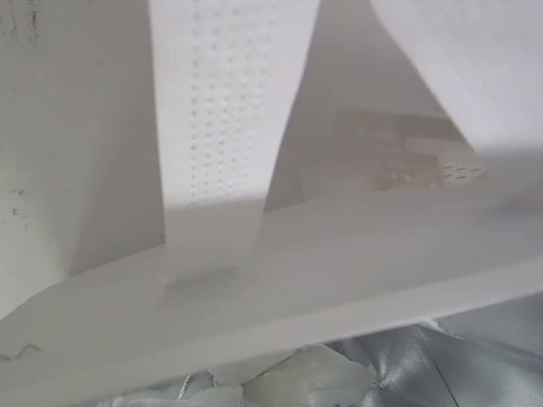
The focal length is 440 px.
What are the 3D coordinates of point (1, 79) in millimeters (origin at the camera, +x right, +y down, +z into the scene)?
(-221, -95, 332)

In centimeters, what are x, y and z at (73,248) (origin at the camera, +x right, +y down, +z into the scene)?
(-15.8, 3.4, 33.3)

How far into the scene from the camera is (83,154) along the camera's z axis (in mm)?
350

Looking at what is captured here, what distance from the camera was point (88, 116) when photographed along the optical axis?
0.36 metres

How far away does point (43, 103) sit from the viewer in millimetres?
344

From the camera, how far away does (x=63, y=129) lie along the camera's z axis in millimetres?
347

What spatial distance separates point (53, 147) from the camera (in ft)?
1.12

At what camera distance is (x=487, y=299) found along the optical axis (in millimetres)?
84

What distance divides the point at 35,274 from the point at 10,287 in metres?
0.02

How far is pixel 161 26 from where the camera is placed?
61mm

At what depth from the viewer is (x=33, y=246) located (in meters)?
0.32

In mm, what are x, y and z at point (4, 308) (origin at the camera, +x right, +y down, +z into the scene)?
(-199, 74, 304)

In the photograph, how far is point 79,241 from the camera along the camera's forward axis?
0.34 metres
